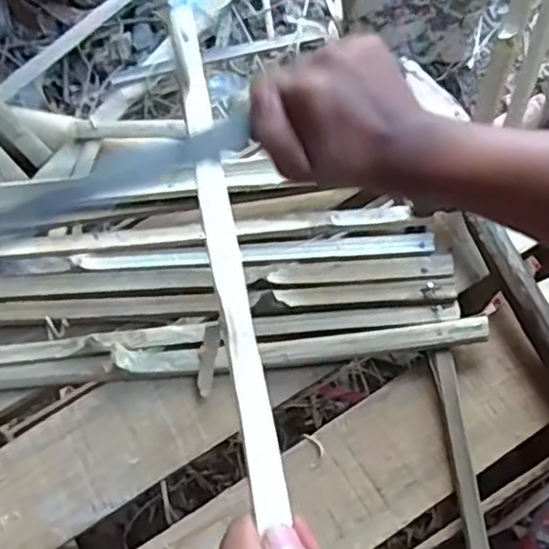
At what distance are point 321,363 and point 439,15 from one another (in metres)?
0.603

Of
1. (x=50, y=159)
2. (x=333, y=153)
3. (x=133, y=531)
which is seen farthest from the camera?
(x=50, y=159)

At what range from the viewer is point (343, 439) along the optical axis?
1.643 feet

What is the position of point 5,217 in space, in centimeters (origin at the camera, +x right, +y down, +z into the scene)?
(-23.6, -5.0, 61.9)

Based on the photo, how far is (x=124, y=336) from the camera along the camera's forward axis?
0.546 metres

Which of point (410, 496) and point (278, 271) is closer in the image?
point (410, 496)

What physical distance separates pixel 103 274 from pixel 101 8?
659mm

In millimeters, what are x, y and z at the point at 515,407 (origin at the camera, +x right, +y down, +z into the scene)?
(177, 98, 485)

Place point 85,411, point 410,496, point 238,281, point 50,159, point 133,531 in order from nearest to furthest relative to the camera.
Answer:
point 238,281 → point 410,496 → point 85,411 → point 133,531 → point 50,159

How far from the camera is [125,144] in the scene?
0.923 meters

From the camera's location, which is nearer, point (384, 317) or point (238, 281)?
point (238, 281)

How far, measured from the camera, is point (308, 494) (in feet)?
1.585

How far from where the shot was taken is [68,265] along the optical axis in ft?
1.899

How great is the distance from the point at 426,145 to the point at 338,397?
48.4 centimetres

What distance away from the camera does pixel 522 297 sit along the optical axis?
48.4 centimetres

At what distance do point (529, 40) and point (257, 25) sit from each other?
0.428 m

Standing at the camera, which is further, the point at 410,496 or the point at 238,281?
the point at 410,496

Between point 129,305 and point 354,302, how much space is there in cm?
18.1

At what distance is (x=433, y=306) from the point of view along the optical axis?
20.10 inches

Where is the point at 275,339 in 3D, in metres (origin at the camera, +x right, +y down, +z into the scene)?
(0.001, 0.050, 0.518)

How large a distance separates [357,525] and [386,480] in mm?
38

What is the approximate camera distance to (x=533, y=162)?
1.231 feet

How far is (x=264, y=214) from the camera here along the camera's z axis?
56.0 cm
